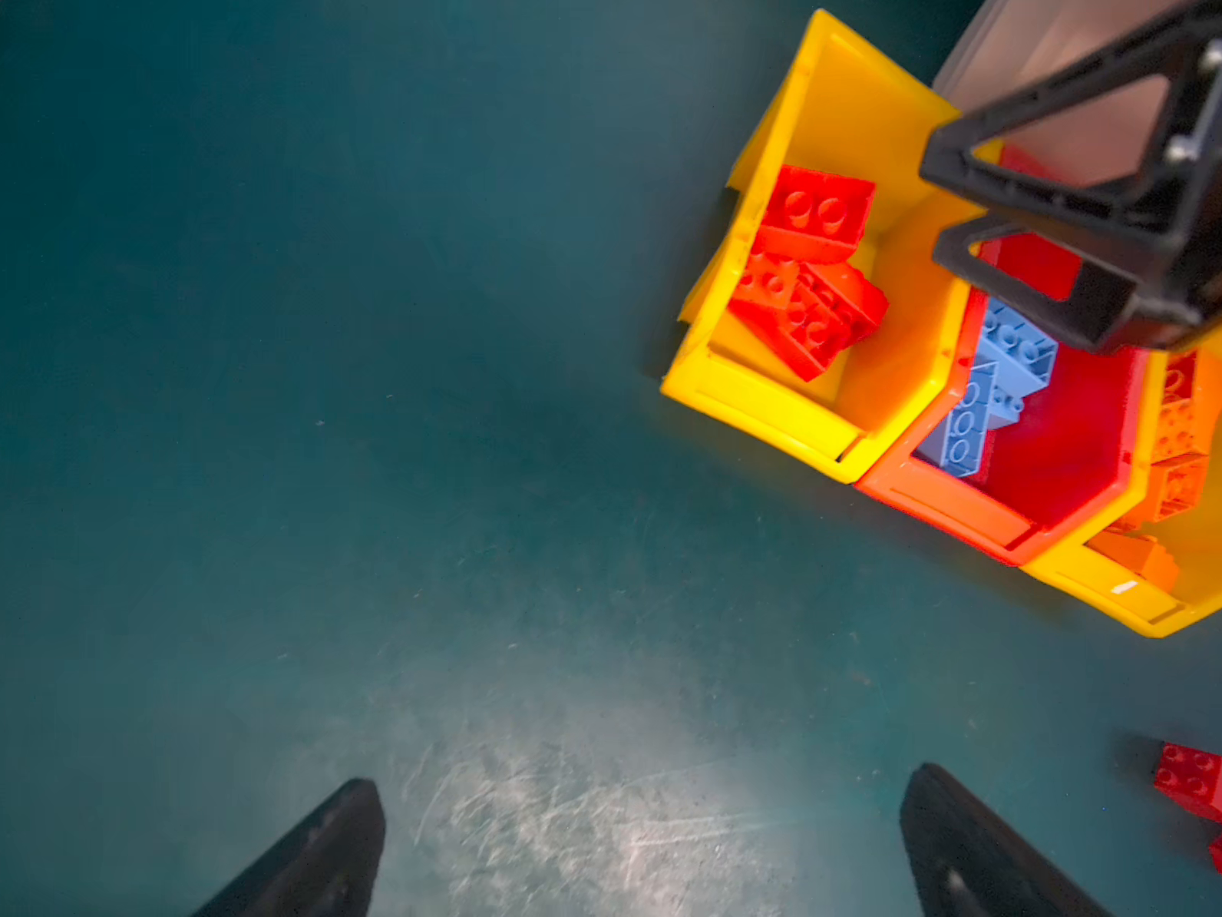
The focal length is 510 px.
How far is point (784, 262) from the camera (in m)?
0.267
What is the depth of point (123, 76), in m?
0.241
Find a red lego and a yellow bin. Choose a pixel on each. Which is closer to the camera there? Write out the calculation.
Red lego: at (1199, 777), depth: about 33.4 cm
Yellow bin: at (851, 118), depth: about 27.5 cm
Comparison: 27.5 < 33.4
Closer to the camera: yellow bin
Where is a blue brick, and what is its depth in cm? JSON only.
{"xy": [1015, 345], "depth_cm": 30.3}
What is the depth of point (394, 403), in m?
0.257
